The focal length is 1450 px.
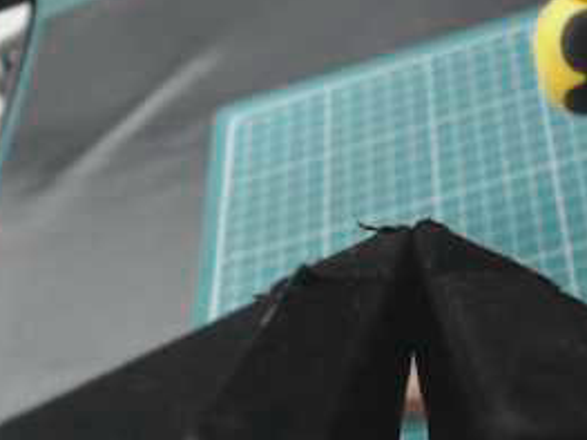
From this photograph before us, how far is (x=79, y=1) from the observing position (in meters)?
0.80

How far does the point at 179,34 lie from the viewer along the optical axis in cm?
73.4

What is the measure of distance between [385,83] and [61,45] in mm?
212

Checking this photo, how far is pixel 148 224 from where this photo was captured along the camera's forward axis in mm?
639

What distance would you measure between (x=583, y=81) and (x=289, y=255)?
0.963 feet

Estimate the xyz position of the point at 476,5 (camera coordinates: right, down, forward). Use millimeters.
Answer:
(83, -97, 653)

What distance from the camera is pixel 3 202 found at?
2.280 feet

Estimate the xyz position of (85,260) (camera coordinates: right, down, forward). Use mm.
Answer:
(-90, 18, 639)

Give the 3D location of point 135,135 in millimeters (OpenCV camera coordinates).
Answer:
(-74, -40, 690)

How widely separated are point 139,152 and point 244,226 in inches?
3.60

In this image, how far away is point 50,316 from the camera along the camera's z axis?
624 mm

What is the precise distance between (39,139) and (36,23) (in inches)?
4.09

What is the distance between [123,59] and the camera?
73.8cm

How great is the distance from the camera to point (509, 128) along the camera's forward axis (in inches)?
23.02

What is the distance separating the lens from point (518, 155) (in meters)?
0.57

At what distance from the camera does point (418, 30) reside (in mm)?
657

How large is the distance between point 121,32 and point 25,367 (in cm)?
21.9
